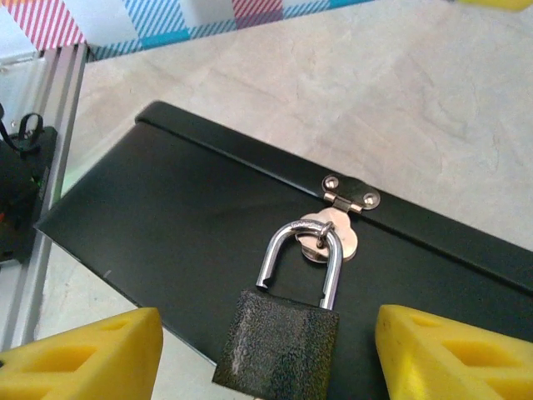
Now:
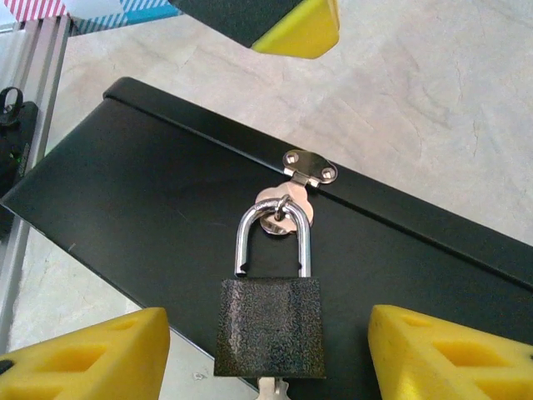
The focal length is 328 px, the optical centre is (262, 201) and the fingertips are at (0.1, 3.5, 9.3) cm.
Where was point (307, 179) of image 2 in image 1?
[349, 205]
